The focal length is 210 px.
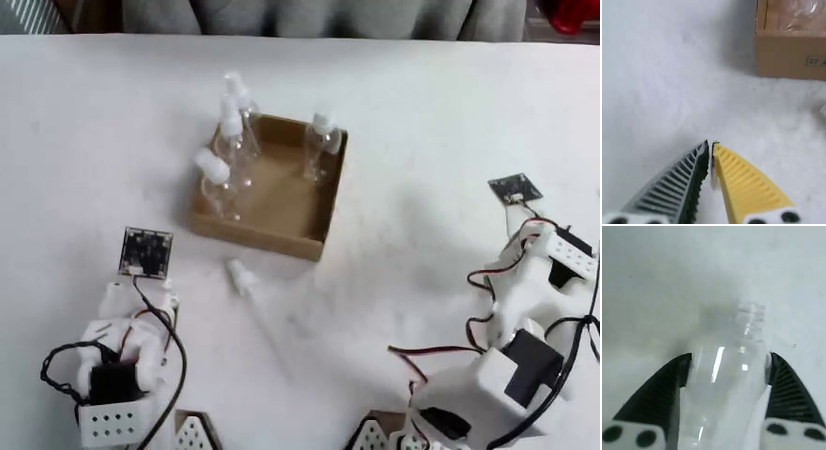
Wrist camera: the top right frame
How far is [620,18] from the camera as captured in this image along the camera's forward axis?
238mm

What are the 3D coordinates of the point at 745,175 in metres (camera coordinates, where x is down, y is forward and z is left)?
(0.031, 0.101, -0.015)

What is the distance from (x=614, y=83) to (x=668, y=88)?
5.7 cm

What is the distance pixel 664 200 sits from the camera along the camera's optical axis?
8.6 cm

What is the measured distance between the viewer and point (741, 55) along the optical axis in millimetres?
186

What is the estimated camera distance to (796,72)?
158 millimetres

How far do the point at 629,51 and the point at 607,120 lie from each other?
74 mm

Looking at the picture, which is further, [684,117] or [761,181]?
[684,117]

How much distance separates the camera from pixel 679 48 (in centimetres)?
20.5

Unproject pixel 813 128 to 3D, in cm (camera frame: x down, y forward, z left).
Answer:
(1.2, 15.1, -7.3)

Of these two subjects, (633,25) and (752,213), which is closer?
(752,213)

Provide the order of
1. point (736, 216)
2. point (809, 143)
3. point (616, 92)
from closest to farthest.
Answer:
point (736, 216) < point (809, 143) < point (616, 92)

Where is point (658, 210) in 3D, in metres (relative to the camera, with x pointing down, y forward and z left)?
(0.037, 0.080, 0.021)

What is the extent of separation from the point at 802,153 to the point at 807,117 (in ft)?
0.090

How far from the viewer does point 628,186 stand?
170 millimetres

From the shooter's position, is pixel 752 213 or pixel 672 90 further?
pixel 672 90

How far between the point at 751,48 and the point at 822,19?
2.53 inches

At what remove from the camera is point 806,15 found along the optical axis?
18.1 cm

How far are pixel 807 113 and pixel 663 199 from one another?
0.119 m

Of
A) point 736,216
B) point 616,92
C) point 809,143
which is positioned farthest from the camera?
point 616,92

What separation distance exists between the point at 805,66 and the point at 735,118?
64mm

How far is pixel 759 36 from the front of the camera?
129 mm

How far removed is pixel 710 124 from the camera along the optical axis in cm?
17.1
